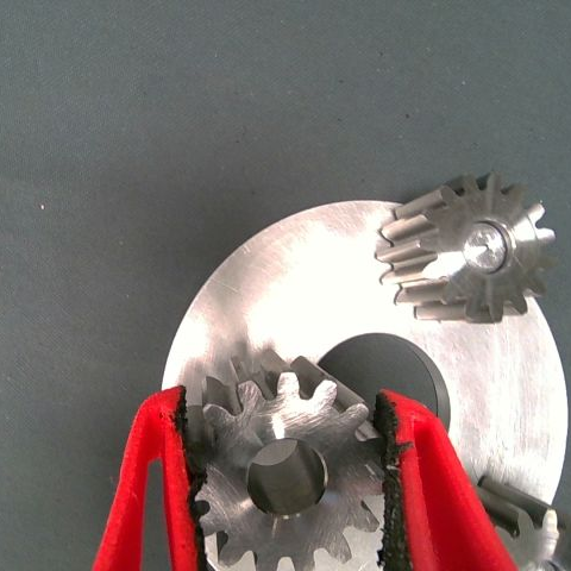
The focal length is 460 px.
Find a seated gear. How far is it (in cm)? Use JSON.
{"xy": [468, 249], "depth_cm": 12.4}
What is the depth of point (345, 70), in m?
0.16
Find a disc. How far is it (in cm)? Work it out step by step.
Location: (283, 287)
Opposite edges: (212, 275), (564, 379)
Apparent span = sqrt((564 - 212)**2 + (379 - 275)**2) = 367 px
Physical span ~ 12.1 cm
Distance = focal length * physical span / apparent span = 460 * 12.1 / 367 = 15.2 cm
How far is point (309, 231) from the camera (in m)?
0.14
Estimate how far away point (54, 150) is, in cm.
14.1
